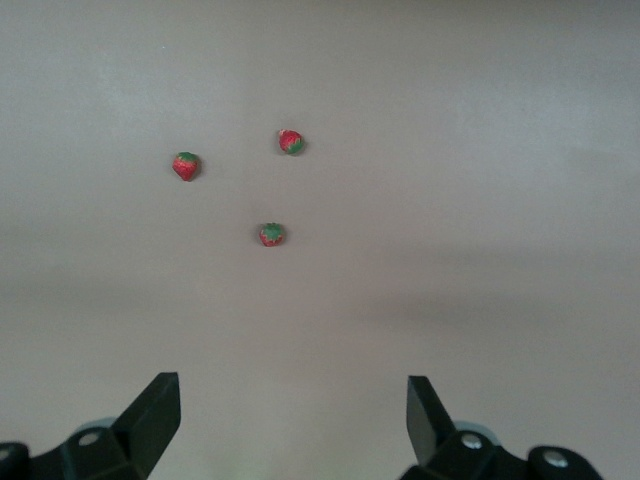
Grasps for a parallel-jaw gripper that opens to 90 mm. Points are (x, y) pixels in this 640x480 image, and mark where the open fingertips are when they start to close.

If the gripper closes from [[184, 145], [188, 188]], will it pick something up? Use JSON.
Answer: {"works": true}

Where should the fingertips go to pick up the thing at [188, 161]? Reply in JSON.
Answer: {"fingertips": [[169, 159], [204, 174]]}

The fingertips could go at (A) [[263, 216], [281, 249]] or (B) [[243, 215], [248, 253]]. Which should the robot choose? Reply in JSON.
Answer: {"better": "A", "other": "misses"}

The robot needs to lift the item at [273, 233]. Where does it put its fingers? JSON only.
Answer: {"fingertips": [[255, 225], [289, 240]]}

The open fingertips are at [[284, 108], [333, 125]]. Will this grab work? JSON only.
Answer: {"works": false, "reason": "misses"}

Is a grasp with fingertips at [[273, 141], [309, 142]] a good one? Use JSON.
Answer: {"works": true}

